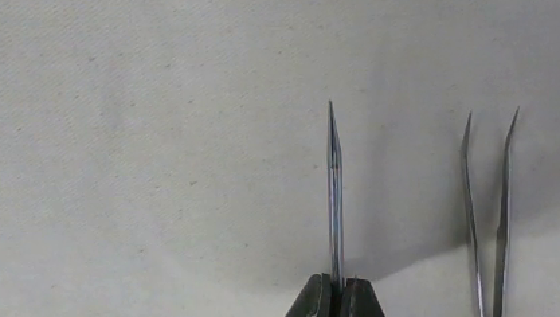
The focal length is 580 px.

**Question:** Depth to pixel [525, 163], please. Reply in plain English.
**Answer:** Roughly 144 mm from the viewpoint.

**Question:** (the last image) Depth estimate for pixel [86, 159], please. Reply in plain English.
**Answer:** 146 mm or so.

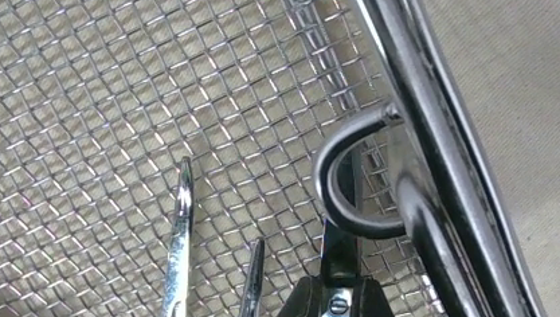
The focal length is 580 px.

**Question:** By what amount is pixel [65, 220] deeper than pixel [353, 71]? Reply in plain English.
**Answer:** The gap is 27 mm.

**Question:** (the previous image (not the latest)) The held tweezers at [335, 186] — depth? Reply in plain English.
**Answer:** The held tweezers at [335, 186] sits about 148 mm away.

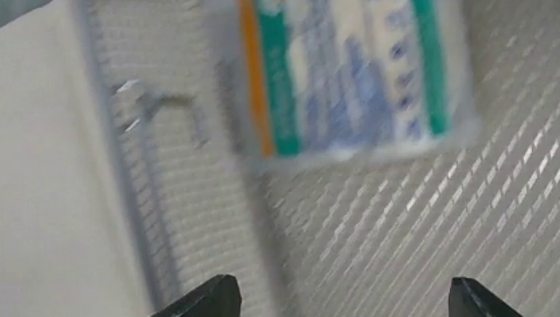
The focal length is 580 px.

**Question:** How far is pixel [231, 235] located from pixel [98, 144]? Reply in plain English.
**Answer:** I'd say 98 mm.

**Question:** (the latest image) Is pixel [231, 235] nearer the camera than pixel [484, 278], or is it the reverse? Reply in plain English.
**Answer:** Pixel [484, 278], by the look of it.

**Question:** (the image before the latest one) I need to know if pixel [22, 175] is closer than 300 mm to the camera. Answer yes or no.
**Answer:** yes

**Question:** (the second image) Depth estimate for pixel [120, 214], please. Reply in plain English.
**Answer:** Somewhere near 155 mm.

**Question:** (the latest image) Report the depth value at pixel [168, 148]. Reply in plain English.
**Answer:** 244 mm, roughly.

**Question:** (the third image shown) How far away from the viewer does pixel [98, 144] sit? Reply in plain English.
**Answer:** It's about 327 mm away.

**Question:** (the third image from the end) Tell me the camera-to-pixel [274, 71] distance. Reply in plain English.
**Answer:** About 137 mm from the camera.

